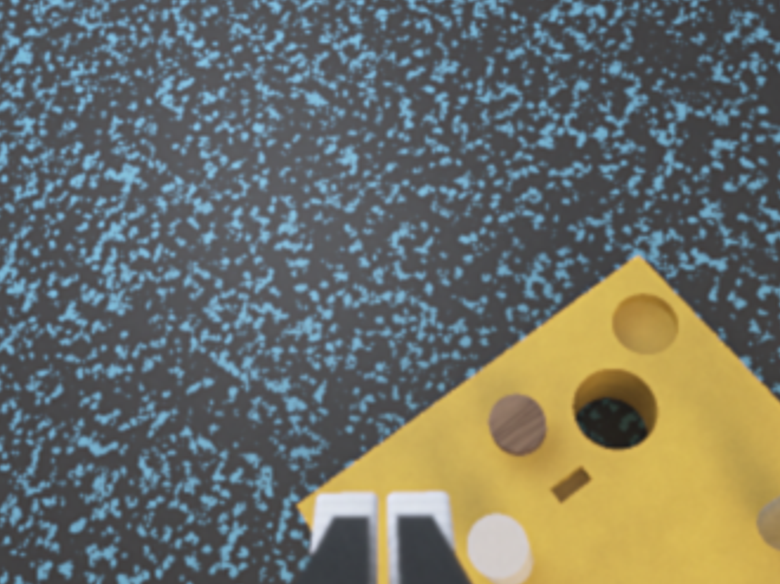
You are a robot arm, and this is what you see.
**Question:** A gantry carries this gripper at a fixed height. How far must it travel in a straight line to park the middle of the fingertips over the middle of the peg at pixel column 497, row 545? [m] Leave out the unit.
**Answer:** 0.014

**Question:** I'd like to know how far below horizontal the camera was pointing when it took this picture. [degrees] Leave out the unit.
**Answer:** 66

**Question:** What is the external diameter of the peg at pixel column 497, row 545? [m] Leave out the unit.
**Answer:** 0.021

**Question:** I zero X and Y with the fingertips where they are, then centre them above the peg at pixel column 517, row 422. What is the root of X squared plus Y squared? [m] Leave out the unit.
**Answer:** 0.066

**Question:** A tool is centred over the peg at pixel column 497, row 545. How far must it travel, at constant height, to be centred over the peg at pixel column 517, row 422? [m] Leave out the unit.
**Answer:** 0.053

